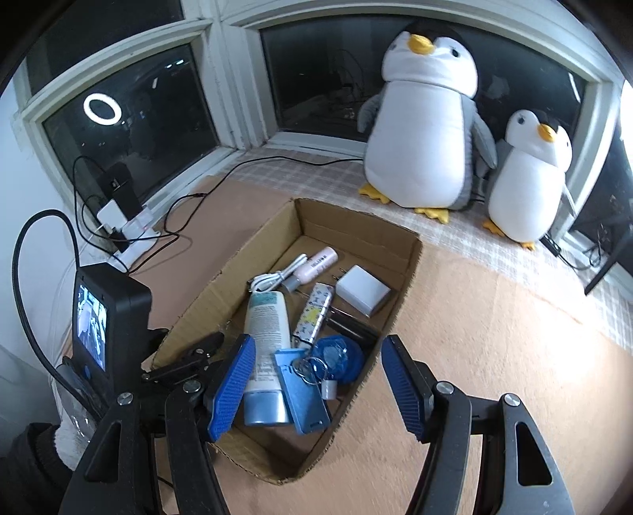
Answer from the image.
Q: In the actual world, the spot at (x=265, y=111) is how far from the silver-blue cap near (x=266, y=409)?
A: The distance is about 58.9 cm.
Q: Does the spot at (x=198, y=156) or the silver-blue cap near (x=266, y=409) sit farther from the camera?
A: The spot at (x=198, y=156), by depth.
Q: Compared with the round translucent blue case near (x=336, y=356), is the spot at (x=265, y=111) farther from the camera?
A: Yes.
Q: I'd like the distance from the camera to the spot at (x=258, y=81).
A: About 41.0 cm.
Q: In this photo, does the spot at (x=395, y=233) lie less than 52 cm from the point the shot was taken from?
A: Yes.
